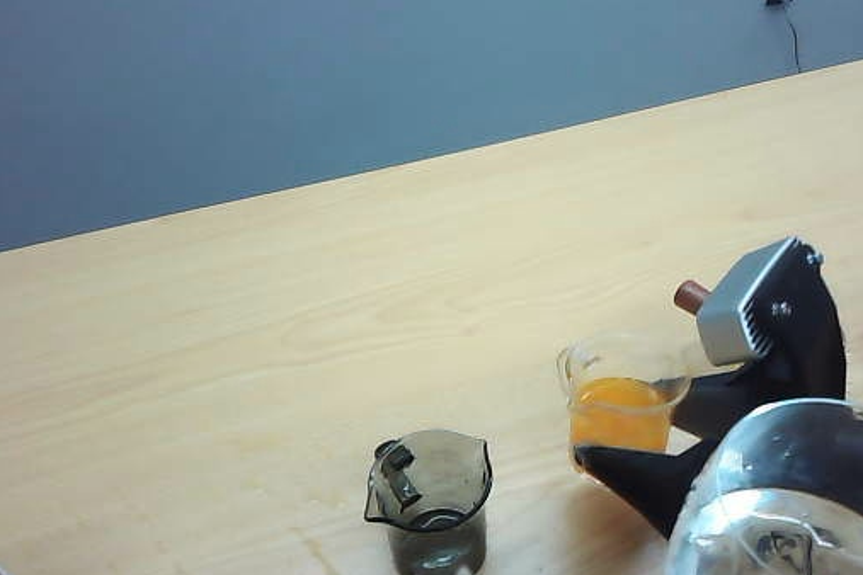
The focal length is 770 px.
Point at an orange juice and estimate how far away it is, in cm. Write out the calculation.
Pixel: (623, 412)
Endpoints: (570, 409), (669, 416)
Apparent size = √((669 − 570)² + (416 − 409)²) = 99 px
Physical size ≈ 4.7 cm
Depth = focal length × physical size / apparent size = 770 × 4.7 / 99 = 36.6 cm
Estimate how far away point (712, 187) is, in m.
0.658
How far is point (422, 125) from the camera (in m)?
1.894
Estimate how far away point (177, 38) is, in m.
1.524
